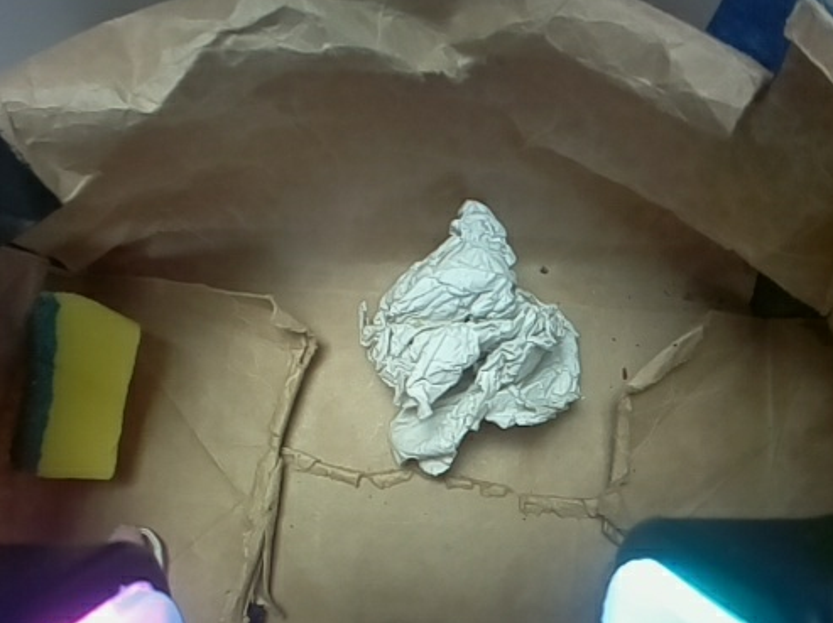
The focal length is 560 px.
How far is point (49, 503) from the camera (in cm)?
18.7
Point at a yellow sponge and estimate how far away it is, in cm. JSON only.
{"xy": [78, 387], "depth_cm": 16.2}
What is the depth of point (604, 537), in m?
0.17
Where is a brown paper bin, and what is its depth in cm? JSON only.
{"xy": [359, 68], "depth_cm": 11.4}
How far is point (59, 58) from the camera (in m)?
0.10
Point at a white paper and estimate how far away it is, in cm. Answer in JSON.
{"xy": [472, 341], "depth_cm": 14.6}
